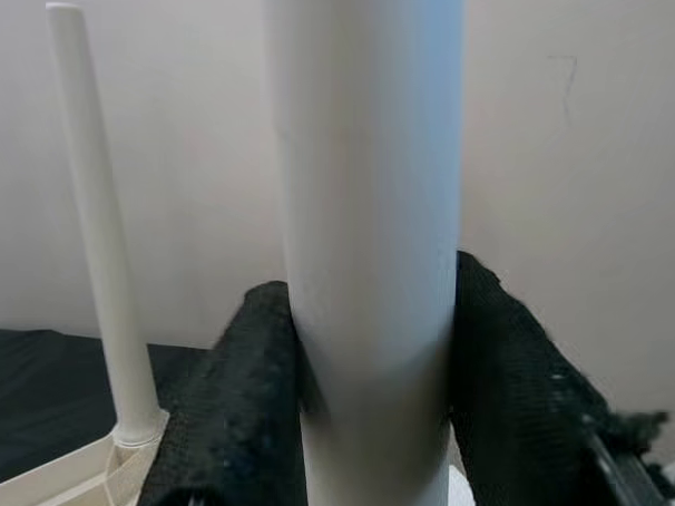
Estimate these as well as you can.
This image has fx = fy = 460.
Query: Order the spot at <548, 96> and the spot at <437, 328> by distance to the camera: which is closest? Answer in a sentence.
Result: That's the spot at <437, 328>.
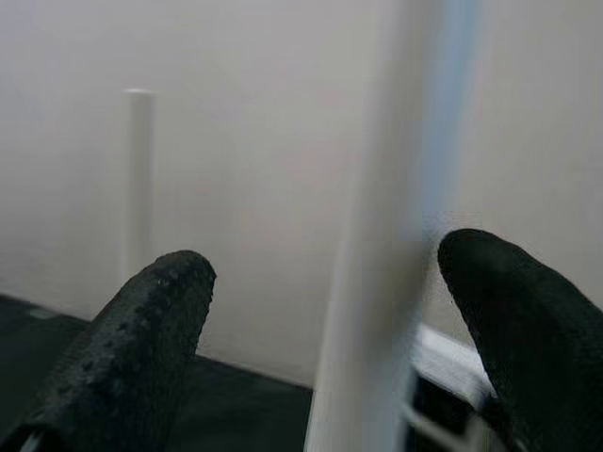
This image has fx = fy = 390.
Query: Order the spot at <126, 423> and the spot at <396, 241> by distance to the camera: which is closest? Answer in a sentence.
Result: That's the spot at <126, 423>.
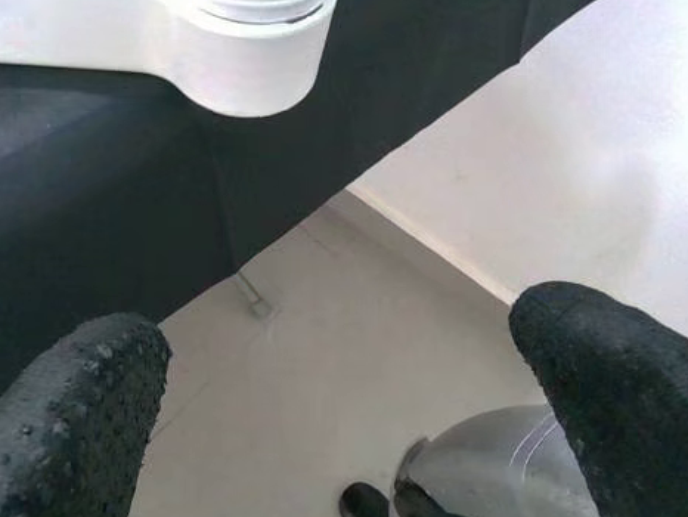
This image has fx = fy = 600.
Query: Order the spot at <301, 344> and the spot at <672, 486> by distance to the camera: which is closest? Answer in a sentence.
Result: That's the spot at <672, 486>.
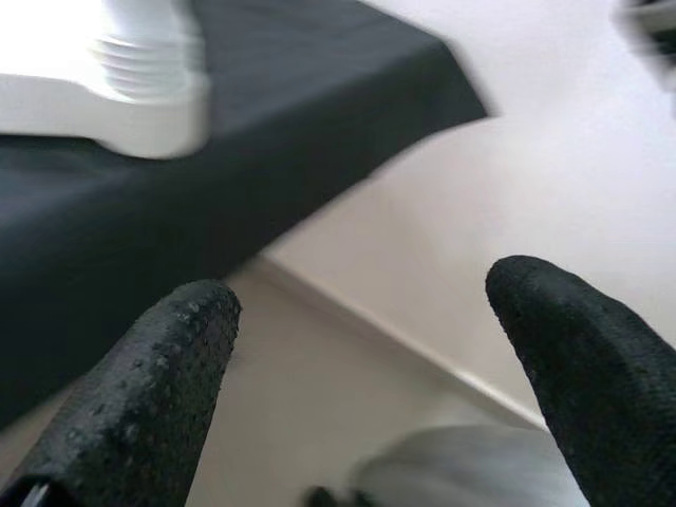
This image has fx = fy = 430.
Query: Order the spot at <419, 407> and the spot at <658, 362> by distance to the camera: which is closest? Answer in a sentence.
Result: That's the spot at <658, 362>.
